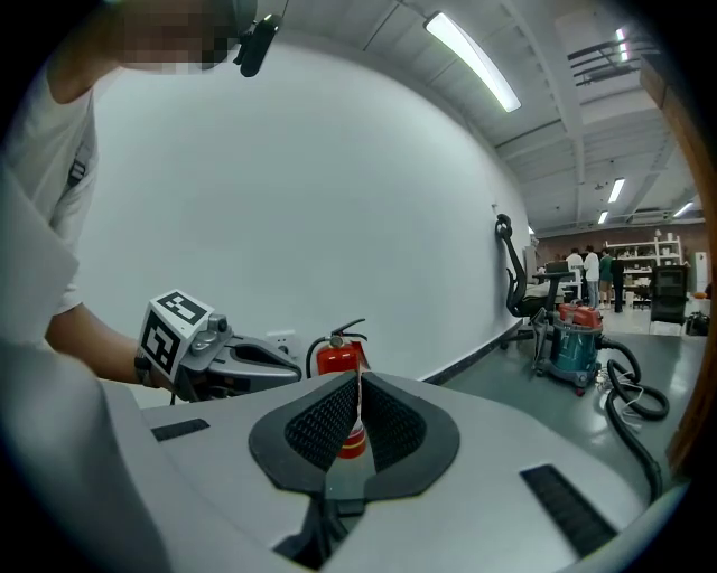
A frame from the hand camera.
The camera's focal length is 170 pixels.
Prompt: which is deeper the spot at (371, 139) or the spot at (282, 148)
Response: I'd go with the spot at (371, 139).

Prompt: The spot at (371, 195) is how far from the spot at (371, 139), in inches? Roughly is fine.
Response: They're about 13 inches apart.

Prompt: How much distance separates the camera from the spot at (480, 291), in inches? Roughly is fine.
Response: Somewhere near 42 inches.

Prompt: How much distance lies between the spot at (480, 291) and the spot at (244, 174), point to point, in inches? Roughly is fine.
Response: Around 58 inches.

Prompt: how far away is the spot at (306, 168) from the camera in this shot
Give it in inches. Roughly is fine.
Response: Estimated at 21 inches.

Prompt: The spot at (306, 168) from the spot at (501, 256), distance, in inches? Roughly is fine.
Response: It comes to 68 inches.

